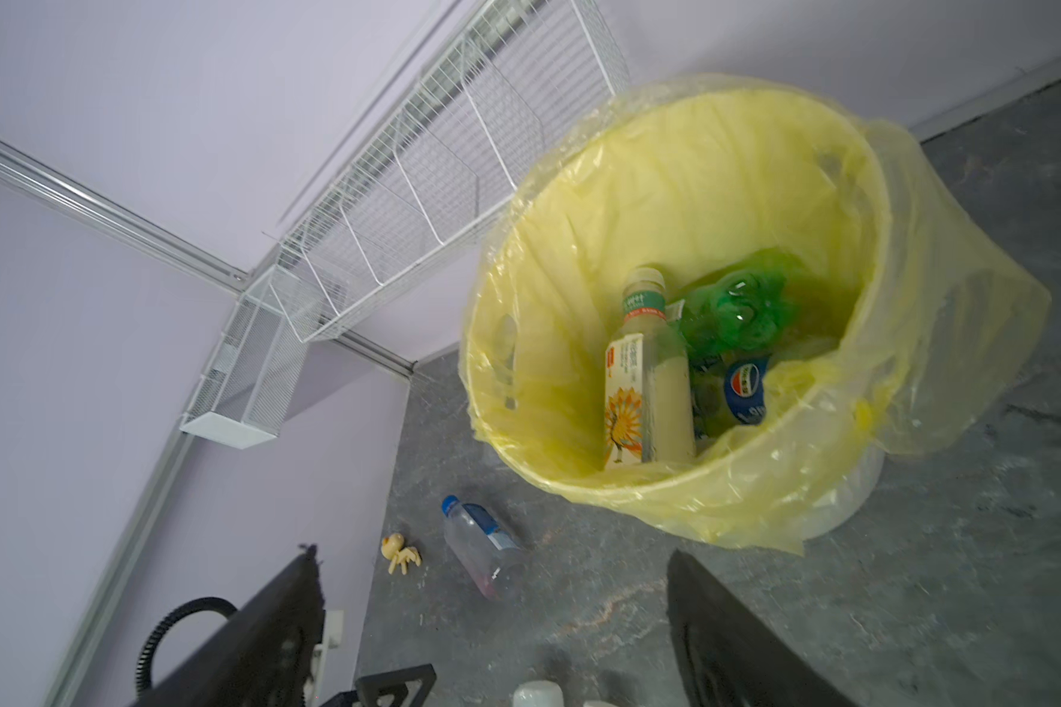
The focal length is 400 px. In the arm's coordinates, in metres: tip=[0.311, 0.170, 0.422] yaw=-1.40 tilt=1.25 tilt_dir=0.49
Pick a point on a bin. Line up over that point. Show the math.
Bin: at (711, 168)
Going straight down, the gripper lands at: (828, 643)
Error right in the image ≈ 0.082 m, after correcting for the viewing angle (in raw pixels, the point is left of the landing spot)
Error up in the image ≈ 0.266 m
Image right, in the arm's axes = (cos(yaw), sin(yaw)) = (cos(-1.40), sin(-1.40)) = (0.170, -0.985)
Image up, in the arm's axes = (-sin(yaw), cos(yaw)) = (0.985, 0.170)
Move = error right × image right + error up × image up = 0.082 × (0.170, -0.985) + 0.266 × (0.985, 0.170) = (0.276, -0.036) m
Goal = tip + move = (0.311, 0.170) + (0.276, -0.036) = (0.587, 0.134) m
Distance to move = √(0.276² + (-0.036)²) = 0.278 m
Already lined up (within 0.02 m)? 0.278 ≥ 0.02, so no
